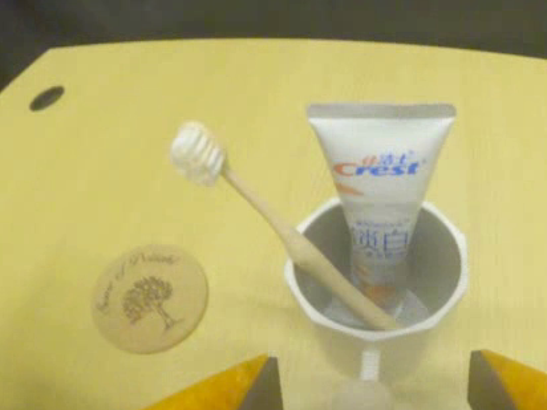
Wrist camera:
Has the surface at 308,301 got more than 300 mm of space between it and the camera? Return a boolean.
false
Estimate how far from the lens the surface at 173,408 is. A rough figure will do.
112 mm
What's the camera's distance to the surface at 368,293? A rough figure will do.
197 mm
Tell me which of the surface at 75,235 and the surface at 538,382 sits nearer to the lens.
the surface at 538,382
